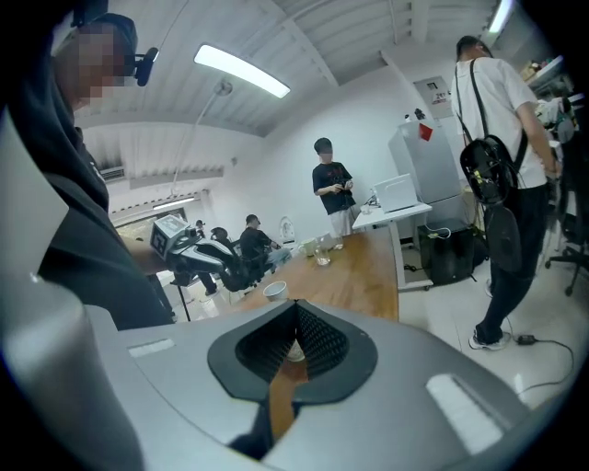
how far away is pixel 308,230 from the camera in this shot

2.543 metres

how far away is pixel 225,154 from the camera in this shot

2.848 metres

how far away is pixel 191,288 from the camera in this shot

3.402 metres

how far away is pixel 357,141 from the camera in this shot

1.742 metres

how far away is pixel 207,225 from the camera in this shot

4.257 metres

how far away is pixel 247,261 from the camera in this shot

1.680 metres

